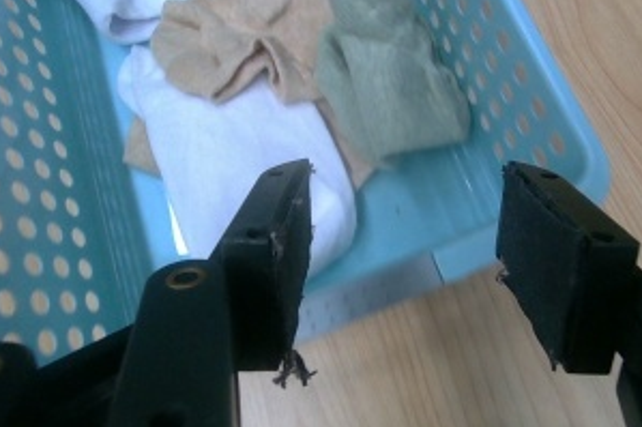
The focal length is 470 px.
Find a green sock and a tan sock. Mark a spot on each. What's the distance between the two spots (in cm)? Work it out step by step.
Green sock: at (389, 82), depth ≈ 19.1 cm
Tan sock: at (239, 39), depth ≈ 23.1 cm
Offset in the image plane ≈ 7.8 cm
Depth offset = 23.1 − 19.1 = 4.0 cm
Straight-line distance = √(offset in the image plane² + depth offset²) = √(7.8² + 4.0²) = 8.8 cm
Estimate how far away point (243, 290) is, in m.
0.074
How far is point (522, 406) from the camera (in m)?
0.208
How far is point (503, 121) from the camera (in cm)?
20.2
